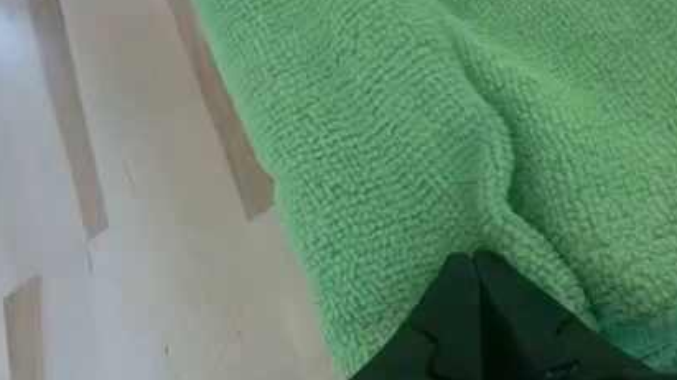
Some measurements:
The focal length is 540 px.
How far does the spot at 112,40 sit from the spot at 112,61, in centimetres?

Roughly 0.9 centimetres in a straight line.

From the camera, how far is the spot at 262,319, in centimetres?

13.2 centimetres from the camera.

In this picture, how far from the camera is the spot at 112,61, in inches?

Roughly 7.4 inches.

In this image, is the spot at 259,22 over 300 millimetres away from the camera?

no

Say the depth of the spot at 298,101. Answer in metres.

Approximately 0.132 metres.

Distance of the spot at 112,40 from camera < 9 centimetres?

no

